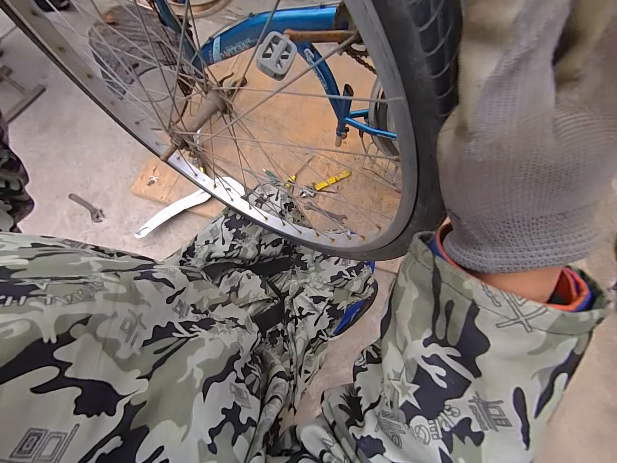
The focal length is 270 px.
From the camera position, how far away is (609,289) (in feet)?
3.261

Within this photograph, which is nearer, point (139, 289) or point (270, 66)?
point (139, 289)

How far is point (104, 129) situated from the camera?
1190 mm

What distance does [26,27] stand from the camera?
0.356 metres

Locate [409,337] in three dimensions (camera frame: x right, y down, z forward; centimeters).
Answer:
(6.3, 6.6, 16.7)

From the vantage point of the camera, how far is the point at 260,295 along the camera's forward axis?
48.5cm

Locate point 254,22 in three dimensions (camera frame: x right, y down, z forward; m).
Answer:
(-0.138, -0.529, 0.682)

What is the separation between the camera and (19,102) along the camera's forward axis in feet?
3.932

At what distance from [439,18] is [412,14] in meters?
0.011

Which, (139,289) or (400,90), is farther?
(139,289)

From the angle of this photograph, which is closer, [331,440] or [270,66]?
[331,440]

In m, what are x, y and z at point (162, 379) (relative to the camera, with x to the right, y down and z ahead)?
(-0.100, 0.101, 0.184)

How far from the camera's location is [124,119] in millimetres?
497

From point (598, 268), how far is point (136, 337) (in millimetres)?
1503

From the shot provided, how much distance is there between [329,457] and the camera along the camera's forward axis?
0.653ft

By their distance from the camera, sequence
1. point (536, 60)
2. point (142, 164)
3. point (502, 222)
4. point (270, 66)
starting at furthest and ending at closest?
point (142, 164)
point (270, 66)
point (502, 222)
point (536, 60)

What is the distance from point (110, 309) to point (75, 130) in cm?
144.6

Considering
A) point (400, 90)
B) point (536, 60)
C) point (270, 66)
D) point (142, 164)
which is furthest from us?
point (142, 164)

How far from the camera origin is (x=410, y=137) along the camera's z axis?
0.541 feet

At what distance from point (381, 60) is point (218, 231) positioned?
524 millimetres

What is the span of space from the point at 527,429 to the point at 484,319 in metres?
0.065

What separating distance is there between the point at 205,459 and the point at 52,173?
4.774 ft

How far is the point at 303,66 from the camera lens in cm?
120.7
